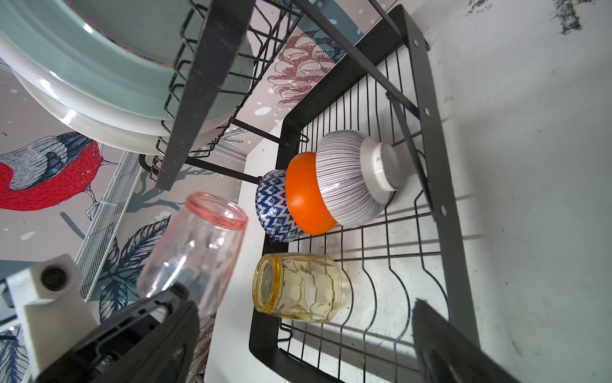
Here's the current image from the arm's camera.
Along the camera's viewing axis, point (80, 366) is 6.4 inches out.
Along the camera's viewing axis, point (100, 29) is 5.6 inches out.
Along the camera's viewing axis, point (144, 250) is 26.2 inches out.
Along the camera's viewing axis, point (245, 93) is 8.5 inches out.
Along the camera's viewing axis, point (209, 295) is 7.8 inches out.
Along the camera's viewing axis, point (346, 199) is 8.5 inches out.
